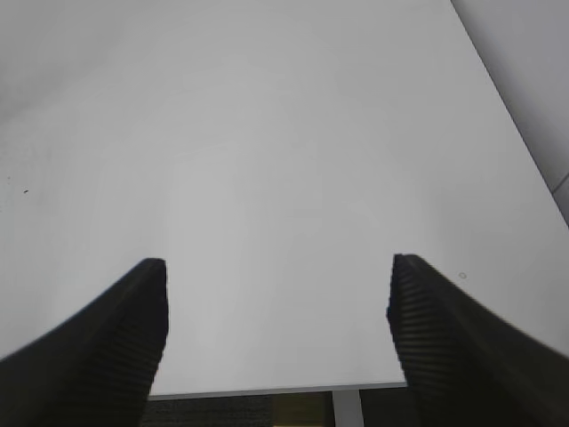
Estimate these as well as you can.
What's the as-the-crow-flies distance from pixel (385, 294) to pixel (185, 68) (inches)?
The real-world distance between pixel (385, 294) and pixel (185, 68) is approximately 13.8 in.
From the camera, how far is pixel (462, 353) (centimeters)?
From the viewpoint of this photo, pixel (462, 353) is 8.0 cm away.
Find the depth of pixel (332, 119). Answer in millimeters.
The z-distance from the camera to pixel (332, 119) is 484 mm.
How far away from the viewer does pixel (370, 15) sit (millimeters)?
The distance from the camera to pixel (370, 15) is 608 mm.
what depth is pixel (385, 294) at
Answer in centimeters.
Pixel (385, 294) has a depth from the camera of 36.5 cm.
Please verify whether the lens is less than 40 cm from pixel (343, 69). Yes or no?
No
